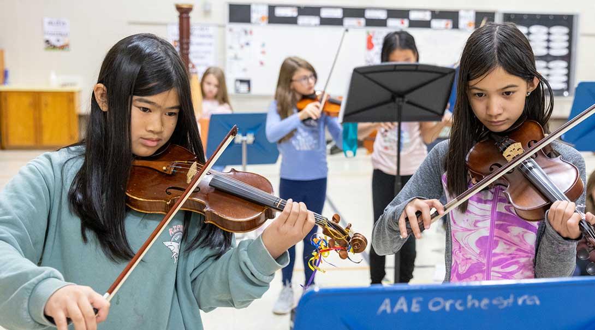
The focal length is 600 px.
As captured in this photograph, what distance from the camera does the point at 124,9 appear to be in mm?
8094

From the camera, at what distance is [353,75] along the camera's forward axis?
269 cm

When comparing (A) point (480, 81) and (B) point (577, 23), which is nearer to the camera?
(A) point (480, 81)

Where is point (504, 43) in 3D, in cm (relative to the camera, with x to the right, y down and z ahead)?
(48, -28, 137)

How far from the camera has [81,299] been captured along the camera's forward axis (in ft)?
3.08

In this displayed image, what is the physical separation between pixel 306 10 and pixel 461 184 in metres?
7.10

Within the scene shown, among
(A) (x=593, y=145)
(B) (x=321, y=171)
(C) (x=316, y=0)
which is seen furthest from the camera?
(C) (x=316, y=0)

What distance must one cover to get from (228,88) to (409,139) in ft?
17.4

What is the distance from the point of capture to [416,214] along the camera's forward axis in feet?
4.37

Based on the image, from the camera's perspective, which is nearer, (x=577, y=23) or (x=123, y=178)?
(x=123, y=178)

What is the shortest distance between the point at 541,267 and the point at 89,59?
787 cm

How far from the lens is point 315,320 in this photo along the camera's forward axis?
0.77m

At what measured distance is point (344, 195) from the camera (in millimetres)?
5863

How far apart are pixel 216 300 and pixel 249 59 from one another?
7088 millimetres

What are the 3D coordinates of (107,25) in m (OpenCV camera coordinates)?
(-2.60, -1.90, 8.12)

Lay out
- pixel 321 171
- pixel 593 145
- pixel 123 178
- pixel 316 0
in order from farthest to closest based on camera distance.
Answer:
pixel 316 0 → pixel 321 171 → pixel 593 145 → pixel 123 178

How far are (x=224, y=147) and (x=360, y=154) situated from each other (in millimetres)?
7109

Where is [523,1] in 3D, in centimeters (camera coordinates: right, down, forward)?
(325, -235, 857)

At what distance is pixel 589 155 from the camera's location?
817cm

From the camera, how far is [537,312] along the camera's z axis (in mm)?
812

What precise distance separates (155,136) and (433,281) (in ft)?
8.17

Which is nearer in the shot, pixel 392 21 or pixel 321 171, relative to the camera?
pixel 321 171

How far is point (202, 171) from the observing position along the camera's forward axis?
48.9 inches
